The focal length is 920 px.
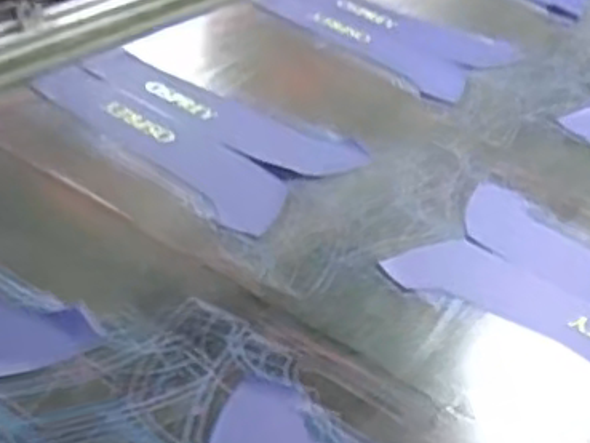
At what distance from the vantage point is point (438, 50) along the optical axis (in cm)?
153.8

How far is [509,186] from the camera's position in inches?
49.56

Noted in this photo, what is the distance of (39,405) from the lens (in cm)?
90.6

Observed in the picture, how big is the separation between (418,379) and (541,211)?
1.188 feet

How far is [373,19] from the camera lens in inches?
63.69

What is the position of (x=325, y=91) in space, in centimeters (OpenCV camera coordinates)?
(4.8, -20.0, 143.9)

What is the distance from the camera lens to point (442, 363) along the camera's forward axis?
0.995 meters

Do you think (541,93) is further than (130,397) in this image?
Yes

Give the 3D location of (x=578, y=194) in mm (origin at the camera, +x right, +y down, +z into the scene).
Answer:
(396, -39, 1261)

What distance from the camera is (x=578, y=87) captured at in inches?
58.49

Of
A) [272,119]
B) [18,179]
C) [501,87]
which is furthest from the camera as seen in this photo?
[501,87]

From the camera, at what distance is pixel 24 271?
1063mm

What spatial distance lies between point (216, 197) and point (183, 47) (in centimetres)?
43.5

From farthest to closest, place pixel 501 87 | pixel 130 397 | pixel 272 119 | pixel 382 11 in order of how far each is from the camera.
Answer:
pixel 382 11 > pixel 501 87 > pixel 272 119 > pixel 130 397

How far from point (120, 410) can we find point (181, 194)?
0.350 meters

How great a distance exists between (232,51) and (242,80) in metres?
0.088

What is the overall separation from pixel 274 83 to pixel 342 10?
254mm

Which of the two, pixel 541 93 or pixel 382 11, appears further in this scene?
pixel 382 11

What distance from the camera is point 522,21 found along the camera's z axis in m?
1.670

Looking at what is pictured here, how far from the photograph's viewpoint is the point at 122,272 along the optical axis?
106.9cm

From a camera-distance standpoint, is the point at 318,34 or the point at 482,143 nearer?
the point at 482,143

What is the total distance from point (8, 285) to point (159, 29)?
651 mm

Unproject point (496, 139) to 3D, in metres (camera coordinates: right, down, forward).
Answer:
(0.299, -0.122, 1.352)
